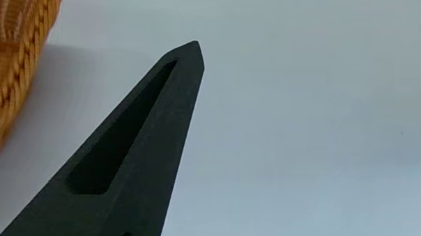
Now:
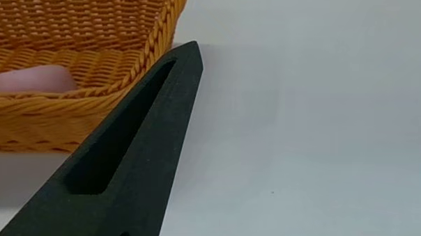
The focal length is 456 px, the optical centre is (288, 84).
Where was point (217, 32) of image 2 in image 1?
[82, 34]
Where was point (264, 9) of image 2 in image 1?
[135, 11]
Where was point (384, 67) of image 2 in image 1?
[247, 91]
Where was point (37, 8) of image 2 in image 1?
out of view
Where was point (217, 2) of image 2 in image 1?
out of view
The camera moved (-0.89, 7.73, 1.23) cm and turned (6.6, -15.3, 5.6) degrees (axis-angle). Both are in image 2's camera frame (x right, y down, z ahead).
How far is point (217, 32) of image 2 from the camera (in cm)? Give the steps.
In image 1: (82, 34)
Lens distortion: too large to triangulate
Depth ~ 50.5 cm
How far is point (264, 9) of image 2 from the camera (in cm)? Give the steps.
In image 1: (135, 11)
Lens distortion: small
Corrected for the turn = (135, 11) rotated by (-6.6, 15.3, -5.6) degrees = (259, 75)
Disparity in y = 75 - 9 = 66 px
Pixels from centre = 75 - 84 = -9 px
Depth = (focal length * move down - pixels from centre * move ahead) / disparity = (456 * 7.73 - (-9) * 1.23) / 66 = (3524.88 - (-11.07)) / 66 = 3535.95 / 66 = 53.6 cm
